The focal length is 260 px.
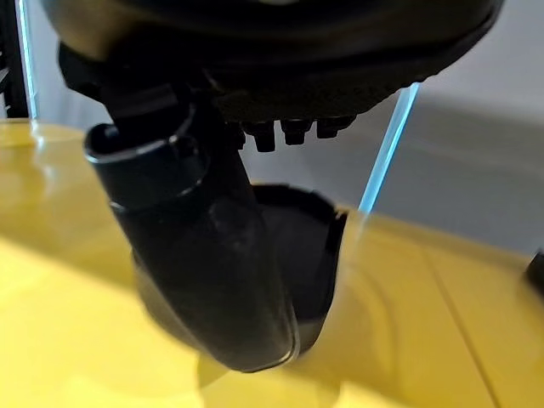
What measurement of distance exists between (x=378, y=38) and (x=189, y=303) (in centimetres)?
7.4

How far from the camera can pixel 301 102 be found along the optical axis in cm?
6.5

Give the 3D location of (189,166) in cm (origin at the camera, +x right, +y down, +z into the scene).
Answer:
(-1.7, -0.9, 5.3)

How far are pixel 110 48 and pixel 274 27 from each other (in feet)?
0.10

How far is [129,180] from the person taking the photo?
0.05 metres

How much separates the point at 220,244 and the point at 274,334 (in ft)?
0.14

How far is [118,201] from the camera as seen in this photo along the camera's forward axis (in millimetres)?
55

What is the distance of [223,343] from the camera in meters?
0.08

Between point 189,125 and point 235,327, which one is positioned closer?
point 189,125

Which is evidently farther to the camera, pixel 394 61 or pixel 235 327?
pixel 235 327

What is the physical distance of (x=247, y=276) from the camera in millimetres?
68

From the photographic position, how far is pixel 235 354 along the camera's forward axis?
0.08 m

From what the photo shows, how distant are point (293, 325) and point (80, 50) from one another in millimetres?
97

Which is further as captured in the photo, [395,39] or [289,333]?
[289,333]

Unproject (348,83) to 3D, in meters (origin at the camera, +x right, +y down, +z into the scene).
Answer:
(0.017, -0.028, 0.057)

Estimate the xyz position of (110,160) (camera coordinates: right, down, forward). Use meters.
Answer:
(-0.032, -0.010, 0.051)

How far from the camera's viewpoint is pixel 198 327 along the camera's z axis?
76 mm

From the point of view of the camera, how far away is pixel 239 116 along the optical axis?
6.9 centimetres

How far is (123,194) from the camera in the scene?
54 millimetres

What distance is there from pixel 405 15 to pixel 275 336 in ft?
0.29

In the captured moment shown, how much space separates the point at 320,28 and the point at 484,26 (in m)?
0.03
